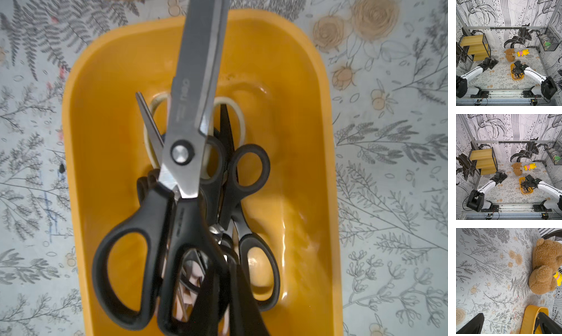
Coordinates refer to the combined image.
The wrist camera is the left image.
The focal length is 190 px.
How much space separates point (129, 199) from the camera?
167 mm

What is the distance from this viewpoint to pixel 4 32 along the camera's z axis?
0.188 metres

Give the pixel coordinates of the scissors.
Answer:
(248,174)

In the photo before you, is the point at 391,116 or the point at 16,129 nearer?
the point at 391,116

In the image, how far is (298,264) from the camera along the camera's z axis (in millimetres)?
163

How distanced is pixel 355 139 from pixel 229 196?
126 millimetres

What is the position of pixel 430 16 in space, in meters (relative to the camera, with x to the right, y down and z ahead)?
(0.178, -0.122, 0.162)

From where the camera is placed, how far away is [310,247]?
140mm

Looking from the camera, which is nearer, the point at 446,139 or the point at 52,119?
the point at 446,139

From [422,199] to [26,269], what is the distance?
1.293 feet

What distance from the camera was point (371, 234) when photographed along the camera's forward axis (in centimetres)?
17.4

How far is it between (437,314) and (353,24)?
0.259 metres

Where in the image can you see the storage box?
(97,117)

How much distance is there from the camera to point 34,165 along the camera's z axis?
0.633ft

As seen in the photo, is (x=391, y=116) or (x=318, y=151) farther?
(x=391, y=116)

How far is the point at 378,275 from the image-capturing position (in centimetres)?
17.5

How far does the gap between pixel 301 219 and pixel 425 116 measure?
0.464ft

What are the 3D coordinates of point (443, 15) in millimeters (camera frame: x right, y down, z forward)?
(188, -122, 161)

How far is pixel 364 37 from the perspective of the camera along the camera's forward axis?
0.166 metres
